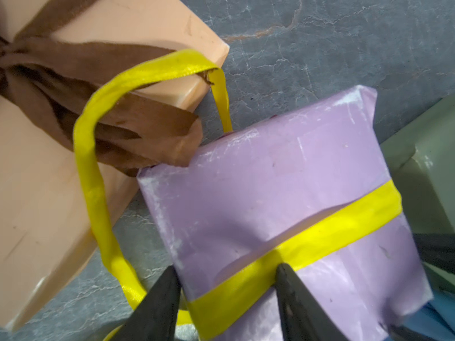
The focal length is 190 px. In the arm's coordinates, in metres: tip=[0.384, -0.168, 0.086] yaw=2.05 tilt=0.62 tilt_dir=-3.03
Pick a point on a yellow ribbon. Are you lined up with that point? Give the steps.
Yellow ribbon: at (220, 307)
Spot straight below the gripper: (224, 276)
Error right in the image ≈ -0.005 m
Error up in the image ≈ -0.006 m
Image right, in the arm's axes = (cos(yaw), sin(yaw)) = (cos(2.05), sin(2.05)) = (-0.461, 0.887)
Image up, in the arm's axes = (-sin(yaw), cos(yaw)) = (-0.887, -0.461)
Move = error right × image right + error up × image up = -0.005 × (-0.461, 0.887) + (-0.006) × (-0.887, -0.461) = (0.008, -0.002) m
Target = tip + move = (0.384, -0.168) + (0.008, -0.002) = (0.392, -0.170) m
Length of the move = √(0.008² + (-0.002)²) = 0.008 m
Lined up (within 0.02 m)? 0.008 < 0.02, so yes
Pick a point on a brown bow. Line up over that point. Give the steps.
Brown bow: at (48, 74)
Spot straight below the gripper: (224, 276)
Error right in the image ≈ -0.080 m
Error up in the image ≈ 0.088 m
Image right, in the arm's axes = (cos(yaw), sin(yaw)) = (cos(2.05), sin(2.05)) = (-0.461, 0.887)
Image up, in the arm's axes = (-sin(yaw), cos(yaw)) = (-0.887, -0.461)
Move = error right × image right + error up × image up = -0.080 × (-0.461, 0.887) + 0.088 × (-0.887, -0.461) = (-0.041, -0.112) m
Target = tip + move = (0.384, -0.168) + (-0.041, -0.112) = (0.343, -0.280) m
Length of the move = √((-0.041)² + (-0.112)²) = 0.119 m
Already lined up (within 0.02 m)? 0.119 ≥ 0.02, so no
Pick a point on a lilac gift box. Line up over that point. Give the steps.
Lilac gift box: at (279, 173)
Spot straight below the gripper: (224, 276)
Error right in the image ≈ 0.024 m
Error up in the image ≈ 0.047 m
Image right, in the arm's axes = (cos(yaw), sin(yaw)) = (cos(2.05), sin(2.05)) = (-0.461, 0.887)
Image up, in the arm's axes = (-sin(yaw), cos(yaw)) = (-0.887, -0.461)
Move = error right × image right + error up × image up = 0.024 × (-0.461, 0.887) + 0.047 × (-0.887, -0.461) = (-0.053, 0.000) m
Target = tip + move = (0.384, -0.168) + (-0.053, 0.000) = (0.331, -0.168) m
Length of the move = √((-0.053)² + 0.000²) = 0.053 m
Already lined up (within 0.02 m)? 0.053 ≥ 0.02, so no
